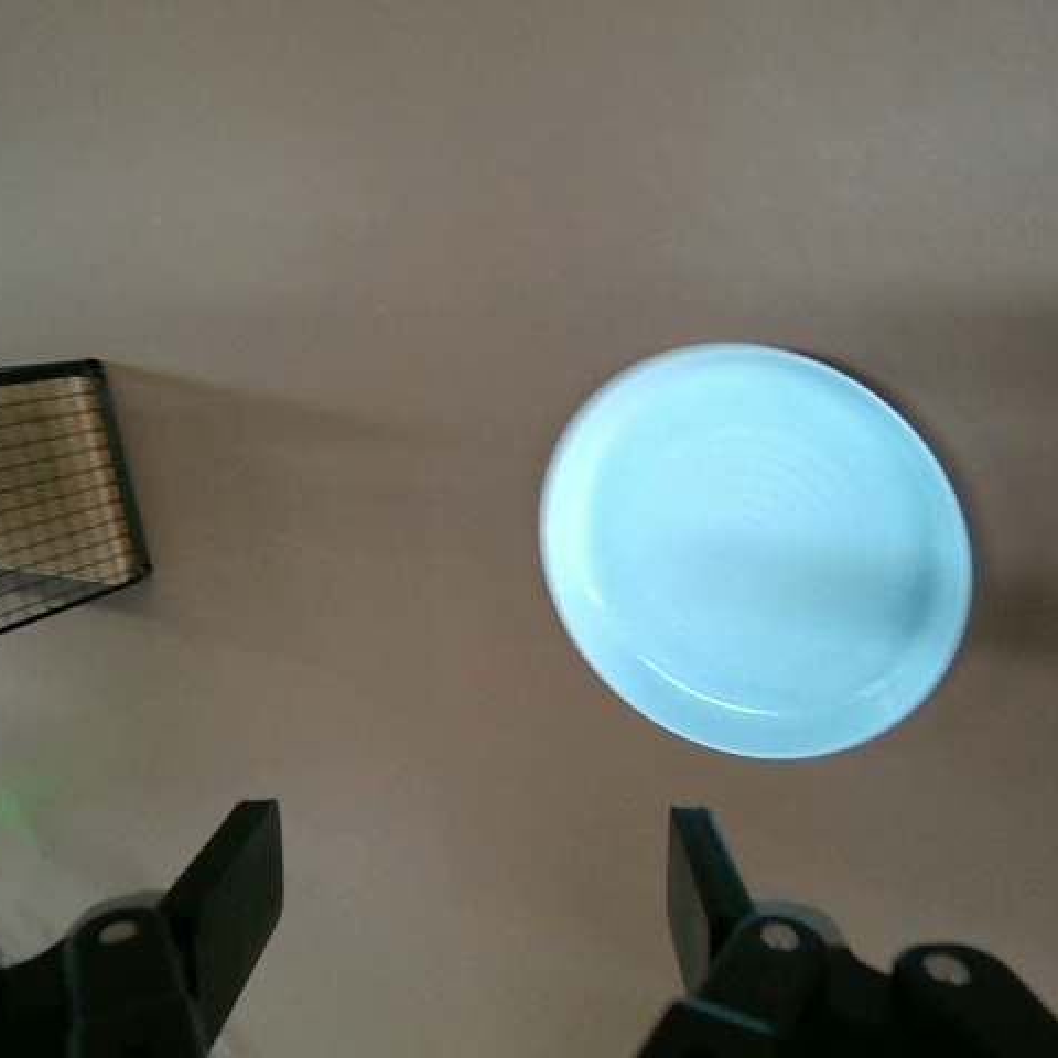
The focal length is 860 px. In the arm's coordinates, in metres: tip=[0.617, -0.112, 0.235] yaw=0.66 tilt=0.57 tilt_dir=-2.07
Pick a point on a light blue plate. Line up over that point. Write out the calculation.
Light blue plate: pixel (757, 552)
Going straight down, the gripper lands at: (793, 511)
Offset right in the image ≈ -0.015 m
Offset up in the image ≈ -0.020 m
Image right, in the arm's axes = (cos(yaw), sin(yaw)) = (cos(0.66), sin(0.66)) = (0.790, 0.613)
Image up, in the arm's axes = (-sin(yaw), cos(yaw)) = (-0.613, 0.790)
Move = offset right * image right + offset up * image up = -0.015 * (0.790, 0.613) + (-0.020) * (-0.613, 0.790) = (0.000, -0.025) m
Goal = tip + move = (0.617, -0.112) + (0.000, -0.025) = (0.617, -0.137) m
Length of the move = sqrt(0.000^2 + (-0.025)^2) = 0.025 m
Lined up already (within 0.02 m)? 0.025 >= 0.02, so no
